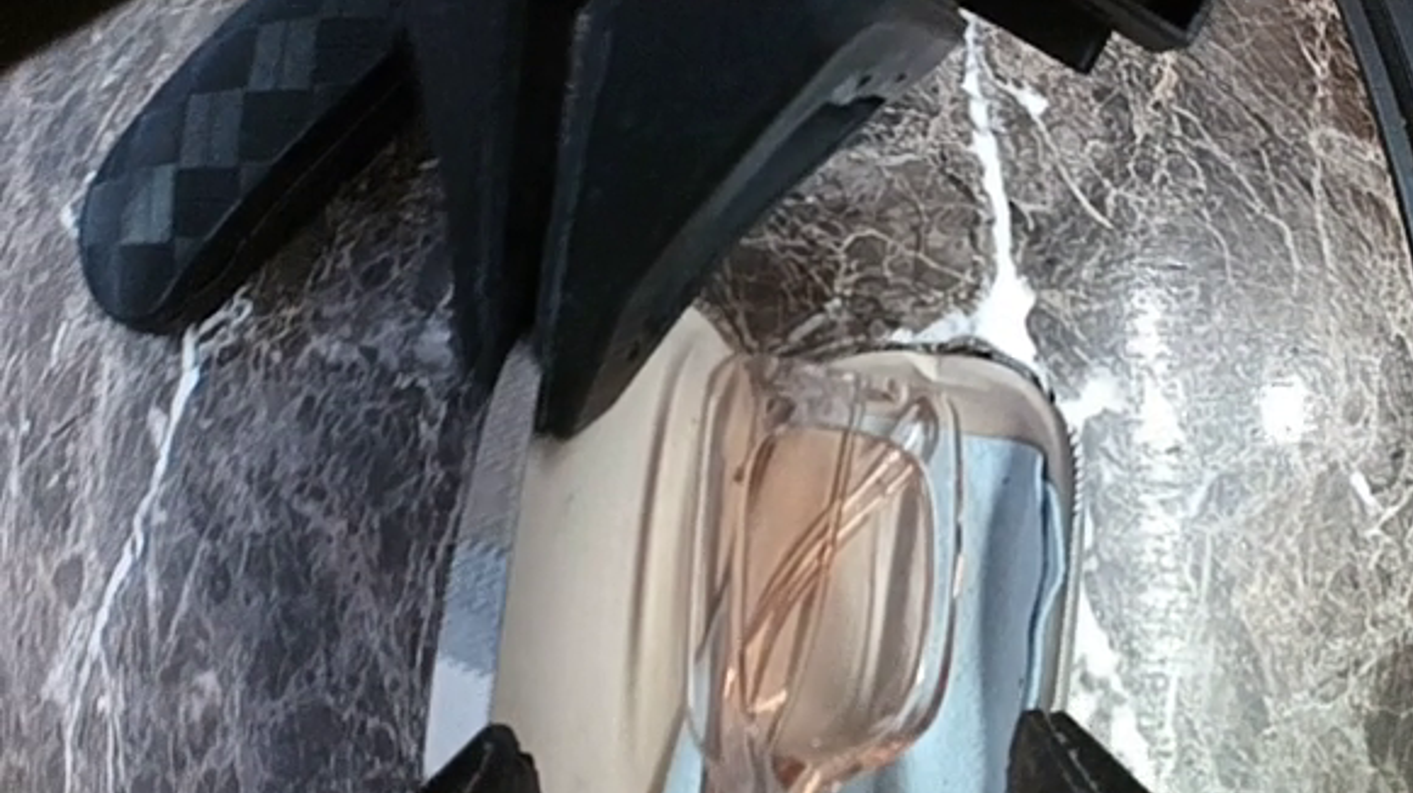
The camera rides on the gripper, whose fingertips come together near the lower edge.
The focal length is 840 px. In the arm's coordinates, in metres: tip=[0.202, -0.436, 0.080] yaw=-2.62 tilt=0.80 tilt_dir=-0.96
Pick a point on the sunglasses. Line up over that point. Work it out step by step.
Sunglasses: pixel (815, 587)
Going straight down, the gripper lands at: (802, 729)
Gap right in the image ~ 0.003 m
Gap up in the image ~ 0.025 m
Image right, in the arm's axes = (cos(yaw), sin(yaw)) = (cos(-2.62), sin(-2.62)) = (-0.867, -0.498)
Image up, in the arm's axes = (-sin(yaw), cos(yaw)) = (0.498, -0.867)
Move = gap right * image right + gap up * image up = 0.003 * (-0.867, -0.498) + 0.025 * (0.498, -0.867) = (0.010, -0.023) m
Target = tip + move = (0.202, -0.436) + (0.010, -0.023) = (0.212, -0.459) m
Length of the move = sqrt(0.010**2 + (-0.023)**2) = 0.025 m
Already lined up (within 0.02 m)? 0.025 >= 0.02, so no
